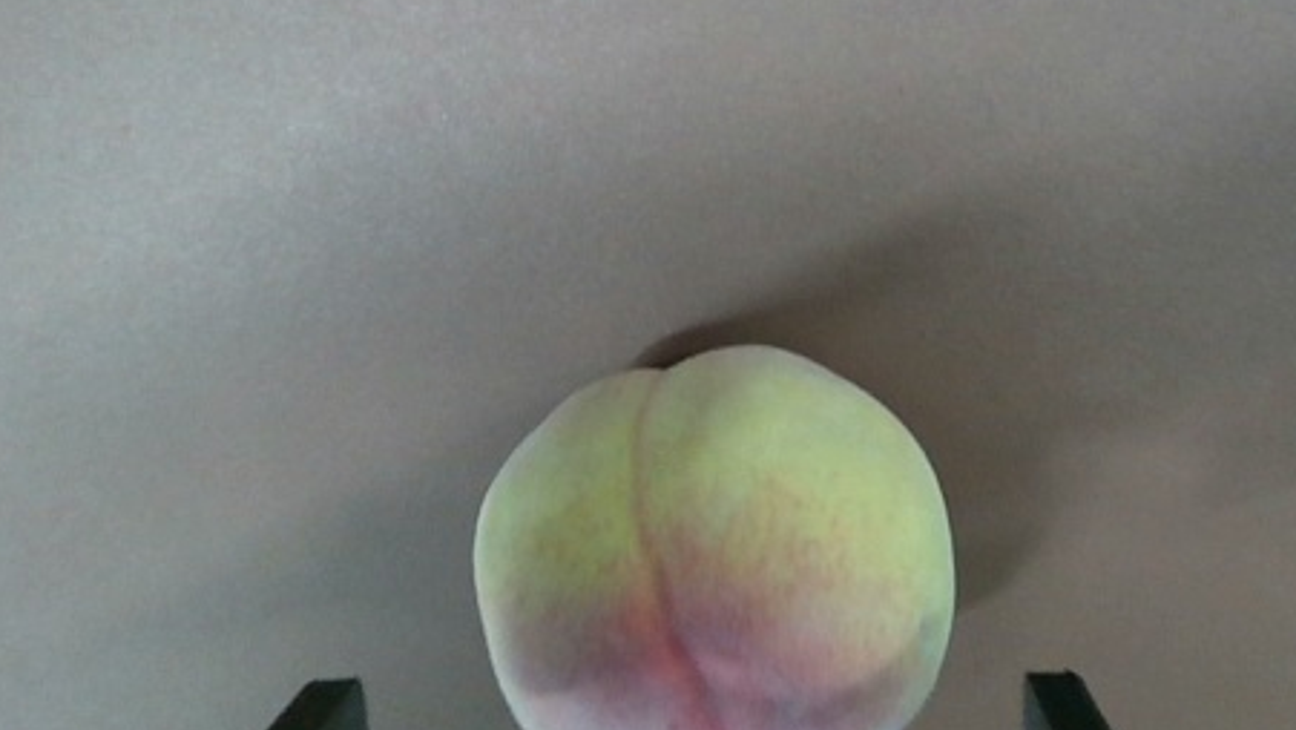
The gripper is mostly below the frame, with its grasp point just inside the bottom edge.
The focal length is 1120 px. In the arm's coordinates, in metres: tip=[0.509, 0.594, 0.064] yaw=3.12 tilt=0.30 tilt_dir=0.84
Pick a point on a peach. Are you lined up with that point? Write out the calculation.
Peach: at (716, 573)
Where the gripper would land: (698, 696)
Offset right in the picture ≈ 0.003 m
Offset up in the picture ≈ 0.020 m
Picture right, in the arm's axes = (cos(yaw), sin(yaw)) = (cos(3.12), sin(3.12)) = (-1.000, 0.022)
Picture up, in the arm's axes = (-sin(yaw), cos(yaw)) = (-0.022, -1.000)
Move = offset right · picture right + offset up · picture up = 0.003 · (-1.000, 0.022) + 0.020 · (-0.022, -1.000) = (-0.003, -0.020) m
Target = tip + move = (0.509, 0.594) + (-0.003, -0.020) = (0.506, 0.574) m
Length of the move = √((-0.003)² + (-0.020)²) = 0.02022 m
Lined up (within 0.02 m)? 0.02022 ≥ 0.02, so no
